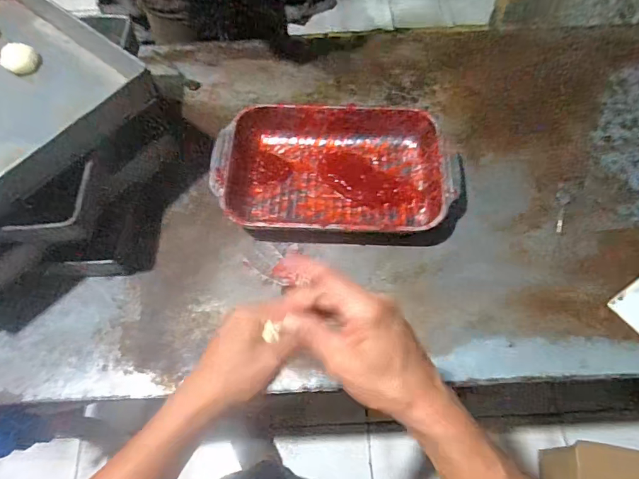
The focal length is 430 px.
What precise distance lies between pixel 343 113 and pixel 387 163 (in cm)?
13.3

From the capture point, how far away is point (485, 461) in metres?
0.30

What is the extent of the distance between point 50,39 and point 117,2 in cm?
125.5

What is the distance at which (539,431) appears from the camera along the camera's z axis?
4.100 ft

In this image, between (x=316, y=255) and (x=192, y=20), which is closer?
(x=316, y=255)

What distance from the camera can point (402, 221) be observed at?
2.647 ft

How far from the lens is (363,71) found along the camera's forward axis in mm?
993

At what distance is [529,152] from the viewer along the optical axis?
34.28 inches

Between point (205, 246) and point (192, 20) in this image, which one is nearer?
point (205, 246)

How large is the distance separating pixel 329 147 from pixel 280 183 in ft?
0.44

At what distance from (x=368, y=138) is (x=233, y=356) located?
0.64 metres

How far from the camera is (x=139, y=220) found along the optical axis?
0.76m

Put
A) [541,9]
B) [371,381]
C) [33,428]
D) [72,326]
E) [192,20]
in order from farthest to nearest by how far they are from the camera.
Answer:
[541,9], [192,20], [33,428], [72,326], [371,381]

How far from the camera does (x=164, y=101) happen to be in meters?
0.73

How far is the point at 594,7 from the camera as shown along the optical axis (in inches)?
63.02

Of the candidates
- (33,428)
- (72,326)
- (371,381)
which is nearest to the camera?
(371,381)

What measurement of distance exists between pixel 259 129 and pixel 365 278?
36.1 cm

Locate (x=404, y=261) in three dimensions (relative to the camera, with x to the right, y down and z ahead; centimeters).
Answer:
(15.4, 4.3, 78.1)

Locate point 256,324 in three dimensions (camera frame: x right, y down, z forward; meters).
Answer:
(-0.055, 0.074, 0.368)

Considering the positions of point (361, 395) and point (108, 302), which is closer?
point (361, 395)

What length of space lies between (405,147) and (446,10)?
176.0 centimetres

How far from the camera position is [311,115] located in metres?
0.88

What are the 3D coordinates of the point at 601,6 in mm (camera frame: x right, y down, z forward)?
(973, -795, 1580)
